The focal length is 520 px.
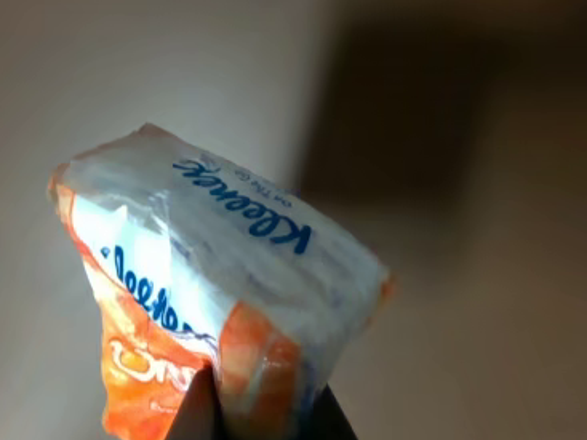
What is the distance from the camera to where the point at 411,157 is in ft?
0.51

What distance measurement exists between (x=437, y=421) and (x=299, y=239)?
13.6 cm

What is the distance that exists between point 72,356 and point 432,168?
0.528 feet

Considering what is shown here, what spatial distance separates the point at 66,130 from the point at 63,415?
0.13 metres

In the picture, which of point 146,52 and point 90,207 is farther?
point 146,52

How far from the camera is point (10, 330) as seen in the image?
212 millimetres

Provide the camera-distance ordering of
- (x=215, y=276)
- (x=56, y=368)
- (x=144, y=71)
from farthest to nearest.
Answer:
(x=56, y=368) → (x=144, y=71) → (x=215, y=276)

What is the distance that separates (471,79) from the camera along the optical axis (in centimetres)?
14.6

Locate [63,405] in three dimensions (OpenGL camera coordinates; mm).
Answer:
(-103, -83, -222)

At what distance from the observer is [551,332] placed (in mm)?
168

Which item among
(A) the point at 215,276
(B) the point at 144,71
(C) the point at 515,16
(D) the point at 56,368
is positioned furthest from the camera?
(D) the point at 56,368

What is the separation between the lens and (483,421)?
0.18m

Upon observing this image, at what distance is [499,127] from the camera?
14.9 cm

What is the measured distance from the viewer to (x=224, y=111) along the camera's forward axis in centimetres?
16.1

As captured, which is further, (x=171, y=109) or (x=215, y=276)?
(x=171, y=109)

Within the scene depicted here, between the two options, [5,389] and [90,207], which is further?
[5,389]

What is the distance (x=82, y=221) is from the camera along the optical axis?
8.5 centimetres

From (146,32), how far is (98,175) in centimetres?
8.7

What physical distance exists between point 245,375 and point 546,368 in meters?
0.14

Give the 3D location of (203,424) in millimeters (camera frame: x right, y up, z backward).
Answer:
(-12, -28, -69)

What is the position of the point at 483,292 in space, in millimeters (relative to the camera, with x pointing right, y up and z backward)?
(58, -22, -167)

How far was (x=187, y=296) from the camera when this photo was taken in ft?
0.24
